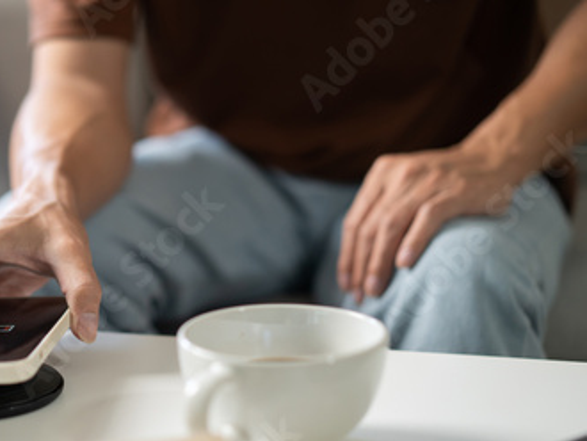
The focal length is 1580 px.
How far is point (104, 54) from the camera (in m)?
1.221
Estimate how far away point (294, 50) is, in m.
1.265
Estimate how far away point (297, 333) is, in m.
0.819
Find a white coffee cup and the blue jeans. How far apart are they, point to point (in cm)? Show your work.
White coffee cup: at (281, 376), depth ≈ 74.2 cm
Blue jeans: at (296, 246), depth ≈ 124.3 cm
Difference across the image ≈ 9.5 cm
Depth difference = 124.3 - 74.2 = 50.1 cm
Straight-line distance = √(difference across the image² + depth difference²) = √(9.5² + 50.1²) = 51.0 cm
